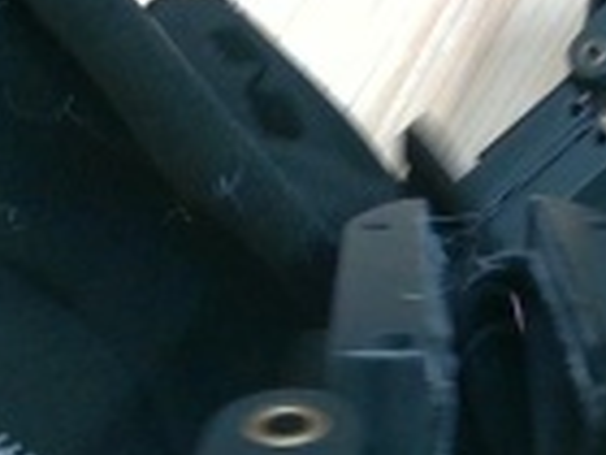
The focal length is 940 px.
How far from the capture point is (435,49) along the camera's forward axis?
0.755 ft

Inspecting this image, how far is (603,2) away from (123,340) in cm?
11.1

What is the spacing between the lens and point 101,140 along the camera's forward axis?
18.0 centimetres

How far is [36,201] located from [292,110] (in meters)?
0.049

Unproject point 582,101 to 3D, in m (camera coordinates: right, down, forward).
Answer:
(0.052, -0.023, 0.173)

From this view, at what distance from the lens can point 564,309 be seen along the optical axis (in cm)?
9.3

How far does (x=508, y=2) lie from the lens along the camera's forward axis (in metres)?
0.247

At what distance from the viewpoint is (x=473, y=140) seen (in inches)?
8.59

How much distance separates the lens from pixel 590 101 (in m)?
0.173

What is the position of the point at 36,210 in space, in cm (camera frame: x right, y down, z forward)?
(-4.6, -0.3, 17.4)

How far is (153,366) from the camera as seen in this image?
165mm

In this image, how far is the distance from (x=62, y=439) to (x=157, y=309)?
0.029m

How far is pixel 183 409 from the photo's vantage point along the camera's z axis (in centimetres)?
16.1

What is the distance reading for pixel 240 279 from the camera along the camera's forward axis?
17.1 centimetres

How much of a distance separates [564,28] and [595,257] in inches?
6.41

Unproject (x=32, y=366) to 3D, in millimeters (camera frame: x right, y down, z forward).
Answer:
(-44, 23, 160)
